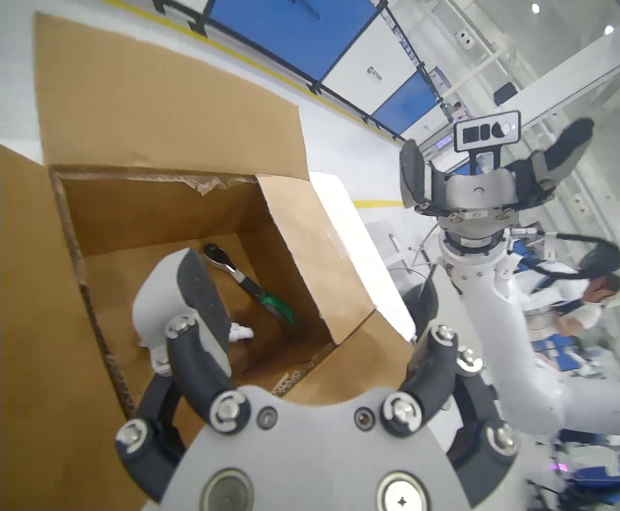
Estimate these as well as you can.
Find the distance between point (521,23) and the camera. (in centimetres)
391.0 cm.
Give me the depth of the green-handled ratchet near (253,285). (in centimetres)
38.7 cm.
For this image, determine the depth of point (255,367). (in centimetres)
32.4 cm.
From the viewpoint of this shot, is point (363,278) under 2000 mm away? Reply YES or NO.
YES.
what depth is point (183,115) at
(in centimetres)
22.4 cm.
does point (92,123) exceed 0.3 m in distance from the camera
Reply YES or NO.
NO.
